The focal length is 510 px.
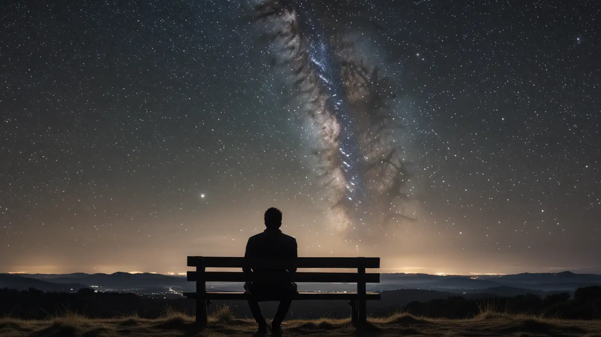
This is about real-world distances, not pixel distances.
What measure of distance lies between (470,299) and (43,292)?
64498mm

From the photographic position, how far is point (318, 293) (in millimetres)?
7850

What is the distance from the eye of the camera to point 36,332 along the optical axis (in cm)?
781

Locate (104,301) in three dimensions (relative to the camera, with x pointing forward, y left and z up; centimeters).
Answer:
(8024, 3036, -2075)

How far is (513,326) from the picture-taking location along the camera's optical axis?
826 cm

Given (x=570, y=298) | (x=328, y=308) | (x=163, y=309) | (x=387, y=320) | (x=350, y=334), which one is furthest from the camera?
(x=328, y=308)

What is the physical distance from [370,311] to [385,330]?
177 feet

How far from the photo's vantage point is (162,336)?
756 cm

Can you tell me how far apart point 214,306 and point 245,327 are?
2302mm

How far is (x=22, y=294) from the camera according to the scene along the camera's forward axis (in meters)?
78.9

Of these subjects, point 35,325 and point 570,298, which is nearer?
point 35,325

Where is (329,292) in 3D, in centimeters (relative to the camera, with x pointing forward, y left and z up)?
(785, -44, -189)

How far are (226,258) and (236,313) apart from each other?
4.25 metres

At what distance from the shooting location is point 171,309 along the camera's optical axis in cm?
988

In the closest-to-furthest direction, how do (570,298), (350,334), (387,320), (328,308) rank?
(350,334) < (387,320) < (570,298) < (328,308)

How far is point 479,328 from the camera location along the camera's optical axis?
835 centimetres

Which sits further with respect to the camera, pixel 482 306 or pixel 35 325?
pixel 482 306

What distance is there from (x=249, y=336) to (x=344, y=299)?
5.18ft

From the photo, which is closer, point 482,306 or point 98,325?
point 98,325

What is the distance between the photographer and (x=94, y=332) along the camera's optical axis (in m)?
7.72

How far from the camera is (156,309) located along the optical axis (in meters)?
11.9

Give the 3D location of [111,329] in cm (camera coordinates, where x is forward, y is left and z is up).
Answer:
(811, 297, -254)

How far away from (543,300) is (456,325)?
1252 inches
